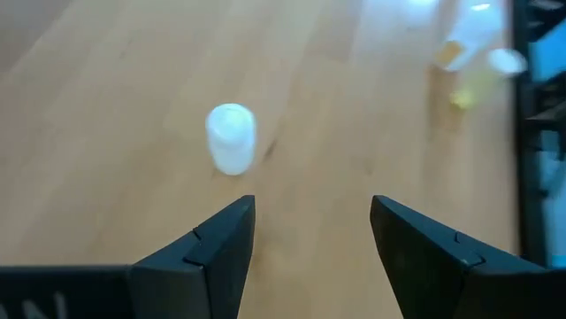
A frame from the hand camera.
For a two-finger grasp, how wide is the small whitish bottle near <231, 120>? Roughly is fine. Answer in a sentence.
Answer: The width of the small whitish bottle near <231, 120> is 0.03 meters.
Depth to the small whitish bottle near <231, 120>, please. Roughly is fine. Answer in a sentence.
Answer: Measured from the camera, the small whitish bottle near <231, 120> is 0.19 meters away.
